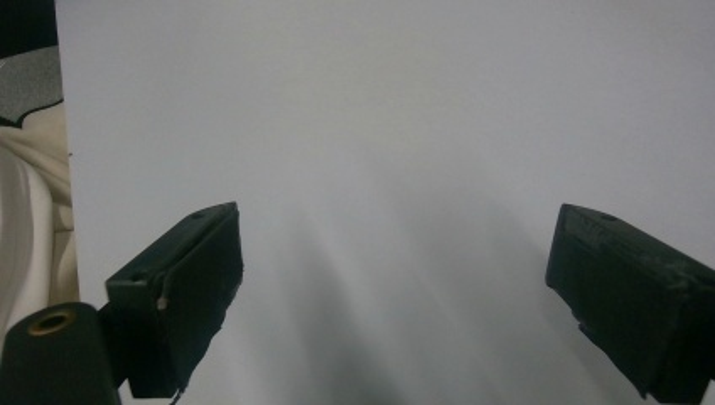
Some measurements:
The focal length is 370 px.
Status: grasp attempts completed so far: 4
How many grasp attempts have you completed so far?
4 attempts
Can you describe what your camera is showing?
I see two dark gripper fingers over a plain white surface, with some cream-coloured and grey things along the left edge.
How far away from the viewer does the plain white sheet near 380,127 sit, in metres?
0.195 m.
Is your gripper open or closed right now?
It's open.
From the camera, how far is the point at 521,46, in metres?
0.225 m.
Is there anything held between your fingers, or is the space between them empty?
The space between my fingers is empty.
